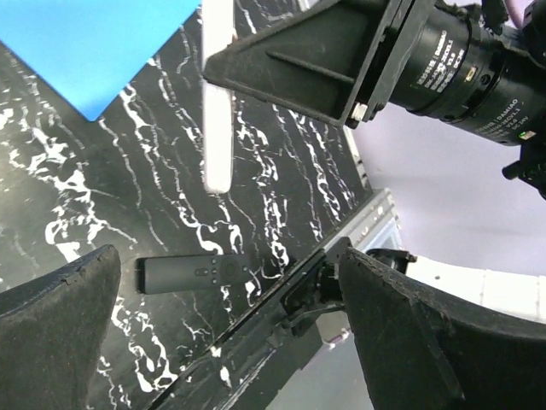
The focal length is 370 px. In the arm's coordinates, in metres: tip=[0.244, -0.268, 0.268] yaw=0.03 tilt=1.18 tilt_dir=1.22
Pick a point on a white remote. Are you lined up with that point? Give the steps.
White remote: pixel (214, 26)
Going straight down, the gripper lands at: (45, 259)
Gap right in the image ≈ 0.013 m
Gap up in the image ≈ 0.121 m
Image right, in the arm's axes = (cos(yaw), sin(yaw)) = (cos(0.03), sin(0.03)) = (1.000, 0.030)
Image up, in the arm's axes = (-sin(yaw), cos(yaw)) = (-0.030, 1.000)
Move = gap right × image right + gap up × image up = 0.013 × (1.000, 0.030) + 0.121 × (-0.030, 1.000) = (0.009, 0.121) m
New position = tip + move = (0.244, -0.268) + (0.009, 0.121) = (0.253, -0.147) m
Distance to move = √(0.009² + 0.121²) = 0.121 m
Lined up (within 0.02 m)? 0.121 ≥ 0.02, so no
